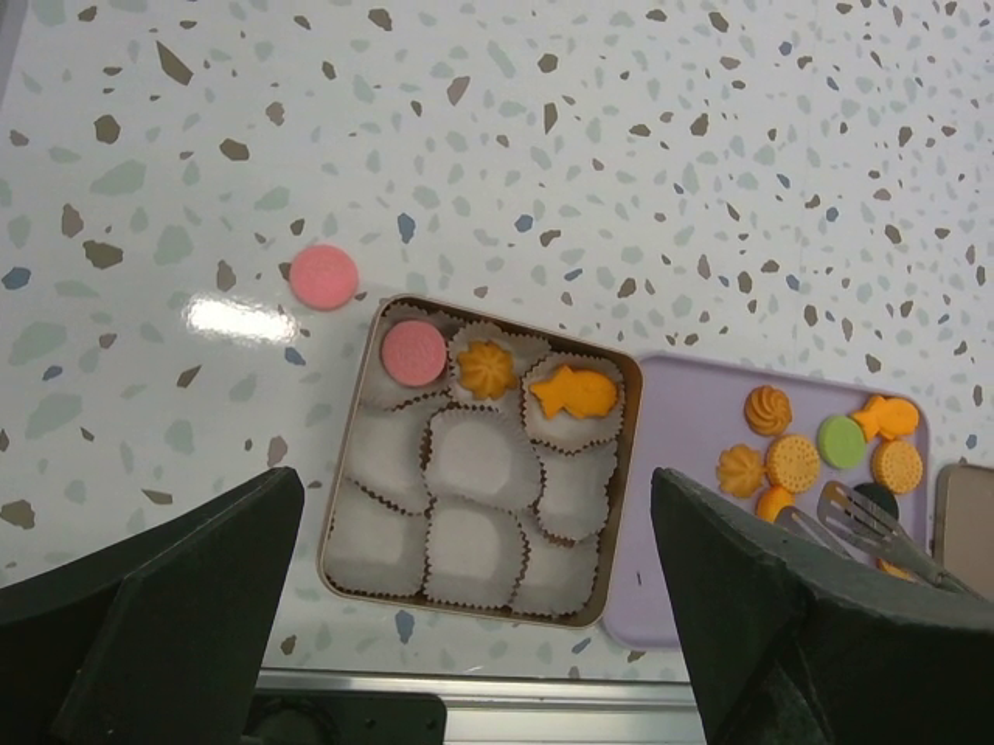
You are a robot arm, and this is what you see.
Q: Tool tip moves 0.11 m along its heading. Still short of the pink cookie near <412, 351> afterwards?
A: Yes
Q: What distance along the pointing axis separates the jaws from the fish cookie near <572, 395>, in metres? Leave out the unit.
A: 0.199
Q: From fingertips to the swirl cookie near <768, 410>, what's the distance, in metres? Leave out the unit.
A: 0.402
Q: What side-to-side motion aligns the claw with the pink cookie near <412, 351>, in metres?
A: 0.053 to the left
